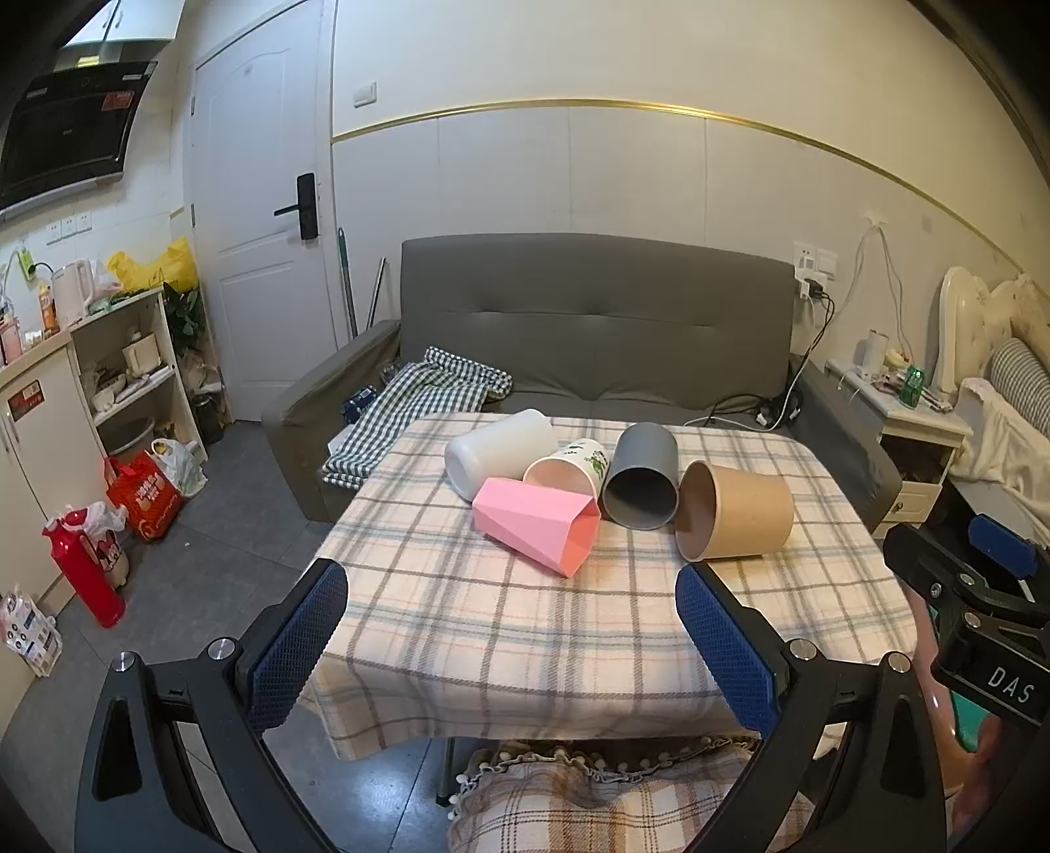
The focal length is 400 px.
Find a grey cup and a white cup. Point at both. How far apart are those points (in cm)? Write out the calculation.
Grey cup: at (640, 496), depth ≈ 39.4 cm
White cup: at (501, 448), depth ≈ 38.1 cm
Difference across the image ≈ 14.9 cm
Depth difference = 39.4 - 38.1 = 1.3 cm
Total distance = sqrt(difference across the image^2 + depth difference^2) = sqrt(14.9^2 + 1.3^2) = 15.0 cm
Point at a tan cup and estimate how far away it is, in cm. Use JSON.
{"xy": [730, 514], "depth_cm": 27.8}
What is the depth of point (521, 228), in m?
1.057
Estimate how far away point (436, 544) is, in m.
0.353
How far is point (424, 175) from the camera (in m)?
1.018
